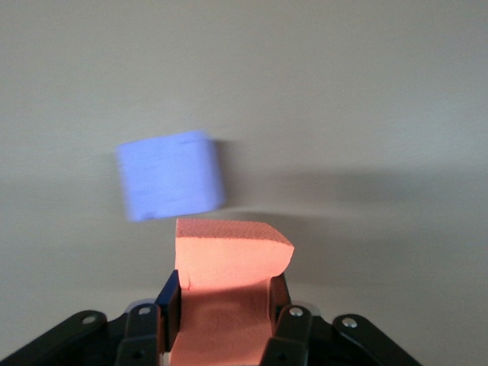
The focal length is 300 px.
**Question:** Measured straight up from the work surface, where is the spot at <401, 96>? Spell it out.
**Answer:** Zero inches

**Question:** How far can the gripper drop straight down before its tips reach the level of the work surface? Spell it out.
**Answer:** Four inches

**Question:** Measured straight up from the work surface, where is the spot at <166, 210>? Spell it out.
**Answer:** Two inches

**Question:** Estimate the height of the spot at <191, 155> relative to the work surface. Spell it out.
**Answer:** Two inches

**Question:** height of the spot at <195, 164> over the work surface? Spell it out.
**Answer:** Two inches

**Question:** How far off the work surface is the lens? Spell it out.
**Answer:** Eleven inches

